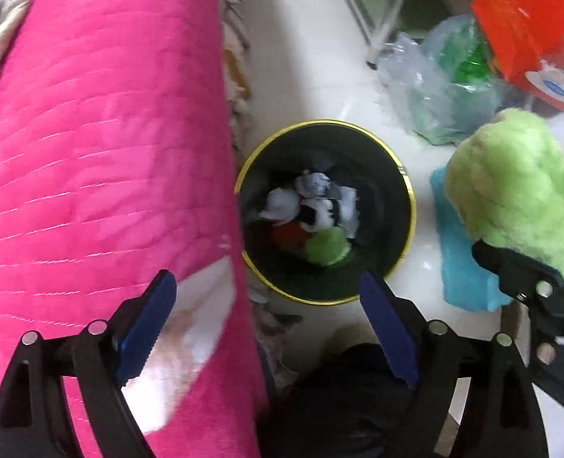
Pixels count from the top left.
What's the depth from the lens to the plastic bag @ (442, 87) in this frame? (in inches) approximately 14.0 in
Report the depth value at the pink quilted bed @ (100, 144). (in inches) approximately 4.2 in
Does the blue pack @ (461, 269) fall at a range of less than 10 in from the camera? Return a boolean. false
